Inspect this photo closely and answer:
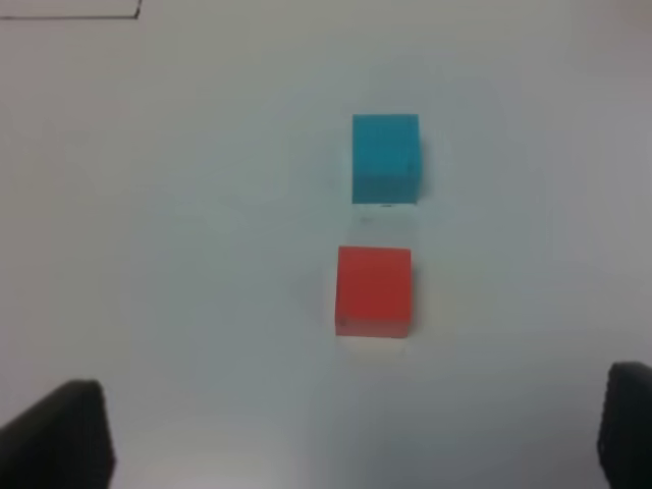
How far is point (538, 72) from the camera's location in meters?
0.414

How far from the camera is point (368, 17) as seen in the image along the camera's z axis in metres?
0.441

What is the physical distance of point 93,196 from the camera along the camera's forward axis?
38.8 cm

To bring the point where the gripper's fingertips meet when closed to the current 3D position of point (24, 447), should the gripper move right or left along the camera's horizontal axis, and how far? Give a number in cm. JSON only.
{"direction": "left", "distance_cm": 4.9}

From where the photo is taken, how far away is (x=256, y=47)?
0.435 m

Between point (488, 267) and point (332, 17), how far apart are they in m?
0.215

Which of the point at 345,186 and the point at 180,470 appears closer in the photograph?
the point at 180,470

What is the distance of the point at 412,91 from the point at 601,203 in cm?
13.9

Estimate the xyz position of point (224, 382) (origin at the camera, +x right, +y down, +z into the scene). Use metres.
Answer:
(-0.054, 0.073, 0.336)

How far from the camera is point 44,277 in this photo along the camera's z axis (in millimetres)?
367

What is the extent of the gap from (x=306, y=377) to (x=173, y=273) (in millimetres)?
101

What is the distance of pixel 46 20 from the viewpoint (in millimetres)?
454

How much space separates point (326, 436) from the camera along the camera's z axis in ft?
1.057

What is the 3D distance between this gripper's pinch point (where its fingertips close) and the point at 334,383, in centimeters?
21.8

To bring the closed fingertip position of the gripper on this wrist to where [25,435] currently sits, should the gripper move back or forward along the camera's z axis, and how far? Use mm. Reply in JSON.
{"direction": "back", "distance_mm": 25}

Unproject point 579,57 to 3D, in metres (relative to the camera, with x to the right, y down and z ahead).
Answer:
(0.172, -0.129, 0.418)

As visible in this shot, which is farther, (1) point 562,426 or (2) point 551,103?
(2) point 551,103

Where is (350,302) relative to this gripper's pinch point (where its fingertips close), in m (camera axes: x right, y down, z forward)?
(0.009, -0.003, 0.198)

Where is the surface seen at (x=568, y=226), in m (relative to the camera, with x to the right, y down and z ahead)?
(0.145, -0.013, 0.366)

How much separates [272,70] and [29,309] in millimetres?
218

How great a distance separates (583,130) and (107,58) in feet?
1.067

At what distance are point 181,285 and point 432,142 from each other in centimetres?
18.1

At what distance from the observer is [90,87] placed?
426mm

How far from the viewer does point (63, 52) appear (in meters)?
0.440
